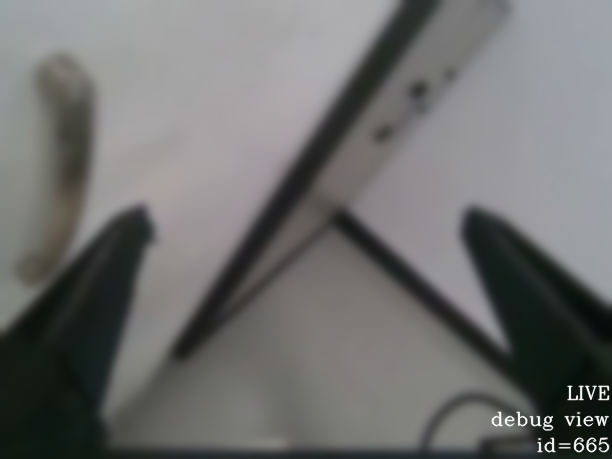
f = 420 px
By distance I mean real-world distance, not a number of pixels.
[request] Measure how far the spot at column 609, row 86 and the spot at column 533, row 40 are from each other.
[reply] Around 17.7 centimeters
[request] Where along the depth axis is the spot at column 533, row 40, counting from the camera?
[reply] Around 91.1 centimeters
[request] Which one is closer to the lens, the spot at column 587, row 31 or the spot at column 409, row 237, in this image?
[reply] The spot at column 587, row 31
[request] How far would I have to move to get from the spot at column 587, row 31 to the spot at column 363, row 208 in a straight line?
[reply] Around 63.5 centimeters
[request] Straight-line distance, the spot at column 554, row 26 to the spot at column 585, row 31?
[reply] Around 5.5 centimeters
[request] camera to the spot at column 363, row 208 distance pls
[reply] Around 123.7 centimeters
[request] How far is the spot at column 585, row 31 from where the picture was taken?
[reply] Around 87.1 centimeters
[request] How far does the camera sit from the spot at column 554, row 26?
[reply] Around 88.7 centimeters
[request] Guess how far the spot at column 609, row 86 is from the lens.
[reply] Around 89.1 centimeters
